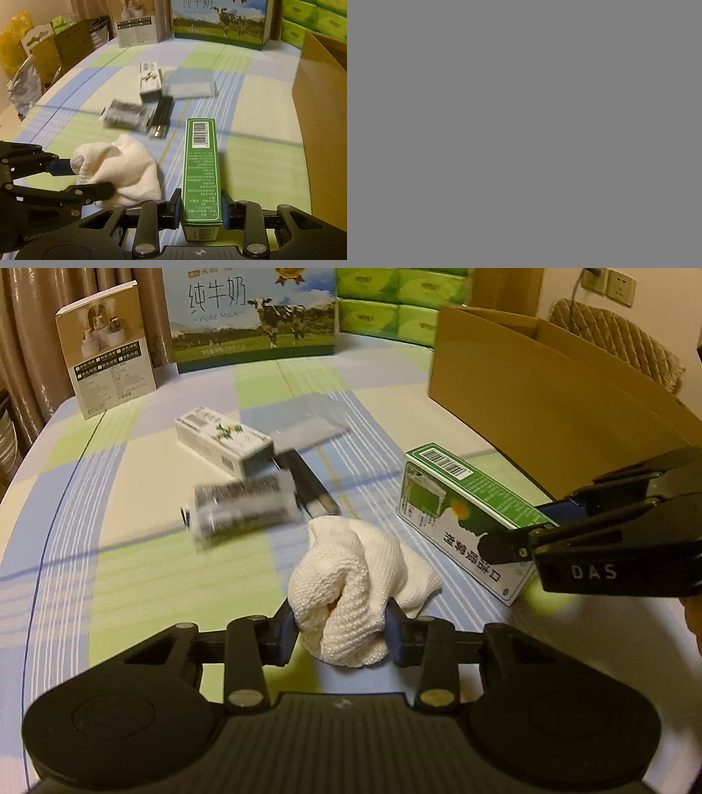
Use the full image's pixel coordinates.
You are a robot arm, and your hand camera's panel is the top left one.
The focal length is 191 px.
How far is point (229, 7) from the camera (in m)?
0.386
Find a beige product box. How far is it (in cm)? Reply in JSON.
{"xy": [136, 16], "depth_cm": 42.5}
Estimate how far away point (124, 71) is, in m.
0.395
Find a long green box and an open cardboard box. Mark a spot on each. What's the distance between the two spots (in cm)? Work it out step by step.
Long green box: at (200, 165), depth: about 14.3 cm
Open cardboard box: at (335, 125), depth: about 14.6 cm
Difference across the image: about 13.1 cm
Depth difference = 14.6 - 14.3 = 0.3 cm
Distance = sqrt(difference across the image^2 + depth difference^2) = sqrt(13.1^2 + 0.3^2) = 13.1 cm
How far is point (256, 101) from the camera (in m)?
0.304
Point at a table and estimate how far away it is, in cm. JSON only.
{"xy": [252, 104], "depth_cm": 29.8}
